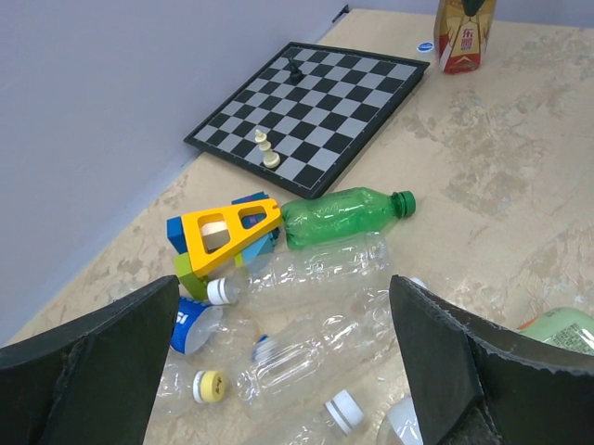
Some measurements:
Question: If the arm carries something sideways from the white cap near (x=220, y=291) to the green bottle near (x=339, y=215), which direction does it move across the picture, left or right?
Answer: right

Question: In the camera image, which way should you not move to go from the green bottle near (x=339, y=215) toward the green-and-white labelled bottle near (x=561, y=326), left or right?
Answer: left

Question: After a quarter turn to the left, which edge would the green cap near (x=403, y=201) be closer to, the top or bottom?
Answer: top

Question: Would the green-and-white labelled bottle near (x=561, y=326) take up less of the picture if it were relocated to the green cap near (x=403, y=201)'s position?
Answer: yes

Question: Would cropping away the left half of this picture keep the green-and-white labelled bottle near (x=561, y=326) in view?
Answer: yes

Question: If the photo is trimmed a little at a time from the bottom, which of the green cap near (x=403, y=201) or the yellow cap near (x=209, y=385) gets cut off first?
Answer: the yellow cap

